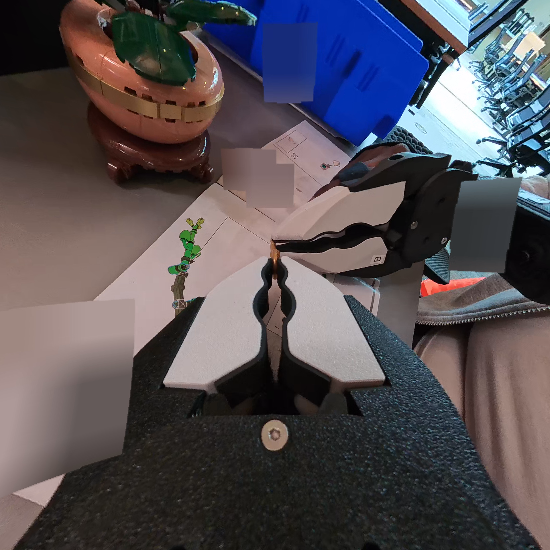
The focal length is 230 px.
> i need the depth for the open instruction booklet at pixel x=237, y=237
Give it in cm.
18.1
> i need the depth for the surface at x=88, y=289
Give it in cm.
12.6
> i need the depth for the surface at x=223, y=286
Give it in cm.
10.1
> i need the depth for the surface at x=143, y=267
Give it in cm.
14.3
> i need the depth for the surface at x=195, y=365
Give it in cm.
6.9
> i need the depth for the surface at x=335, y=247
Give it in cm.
16.2
